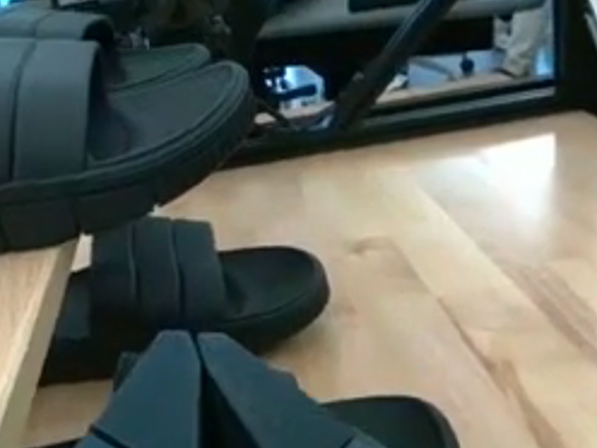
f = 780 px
What's the depth of the surface at [417, 251] in this frame? A rough figure will do. Answer: 561 millimetres.
How far is the surface at [501, 191] from where the picture was taken? A rough figure will do. Answer: 643 millimetres.
Not the pixel distance, the real one: how far is the surface at [417, 251] from the surface at [369, 360]? A rough figure will do. Answer: 133 millimetres.
Tell me how far into the scene the surface at [225, 321] sits, measured from the camera. A rough figure will do. Answer: 439 millimetres.
Guess how far the surface at [369, 360] is from the lens. A rough figure will do. Answer: 447 millimetres.
What is the direct line distance between the surface at [501, 191] and the surface at [138, 179]? A rough figure will do. Answer: 436 millimetres.
Depth to the surface at [485, 44], please. A rough figure will do. Answer: 1041 millimetres.
